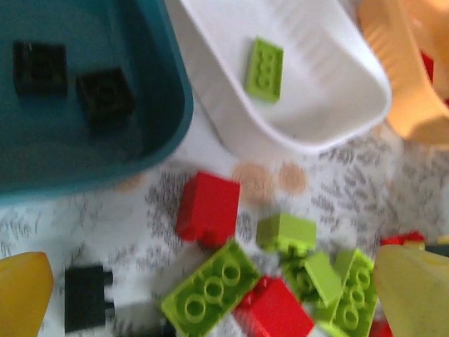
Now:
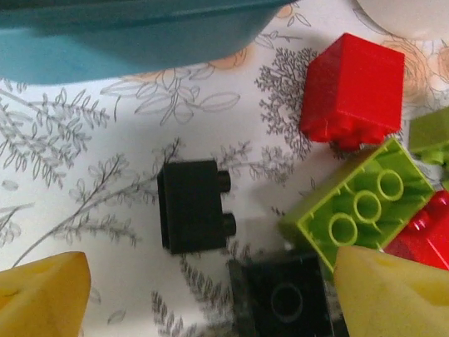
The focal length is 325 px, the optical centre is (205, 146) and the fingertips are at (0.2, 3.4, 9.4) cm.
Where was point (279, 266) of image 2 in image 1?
out of view
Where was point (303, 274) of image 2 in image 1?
out of view
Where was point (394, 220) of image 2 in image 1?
[232, 299]
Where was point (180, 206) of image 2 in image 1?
[74, 299]
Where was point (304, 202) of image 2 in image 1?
[173, 287]
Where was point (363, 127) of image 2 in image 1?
[212, 234]
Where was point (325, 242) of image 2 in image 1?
[181, 318]
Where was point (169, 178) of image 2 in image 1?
[68, 279]
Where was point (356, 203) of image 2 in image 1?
[205, 288]
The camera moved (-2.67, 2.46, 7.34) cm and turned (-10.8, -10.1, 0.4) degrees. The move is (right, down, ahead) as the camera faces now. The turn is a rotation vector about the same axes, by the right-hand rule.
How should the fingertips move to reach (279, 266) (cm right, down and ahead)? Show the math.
In image 1: out of view, so can't triangulate
Depth: about 12.1 cm
Right of the camera = (x - centre x) * depth / focal length = (279 - 205) * 12.1 / 325 = 2.8 cm
Down from the camera = (y - centre y) * depth / focal length = (266 - 146) * 12.1 / 325 = 4.5 cm
Offset = (right, down, depth) - fingertips = (2.8, 4.5, 12.1) - (0.2, 3.4, 9.4) = (2.6, 1.1, 2.7) cm
Between the fingers? no
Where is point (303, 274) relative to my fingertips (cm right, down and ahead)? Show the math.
In image 1: out of view, so can't triangulate
Depth: about 12.3 cm
Right of the camera = (x - centre x) * depth / focal length = (303 - 205) * 12.3 / 325 = 3.7 cm
Down from the camera = (y - centre y) * depth / focal length = (274 - 146) * 12.3 / 325 = 4.8 cm
Offset = (right, down, depth) - fingertips = (3.7, 4.8, 12.3) - (0.2, 3.4, 9.4) = (3.5, 1.4, 2.9) cm
Between the fingers? no
